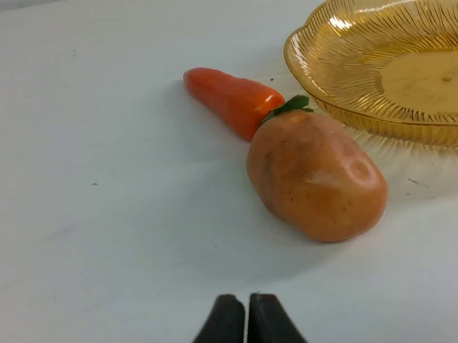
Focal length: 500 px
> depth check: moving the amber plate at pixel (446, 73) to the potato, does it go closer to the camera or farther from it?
Closer
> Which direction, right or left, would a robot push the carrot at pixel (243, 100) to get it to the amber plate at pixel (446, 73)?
Right
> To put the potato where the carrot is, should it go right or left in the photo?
Left
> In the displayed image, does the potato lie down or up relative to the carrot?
Down
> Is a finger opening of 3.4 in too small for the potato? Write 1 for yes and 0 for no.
0
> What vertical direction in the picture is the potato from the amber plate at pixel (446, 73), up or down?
Down
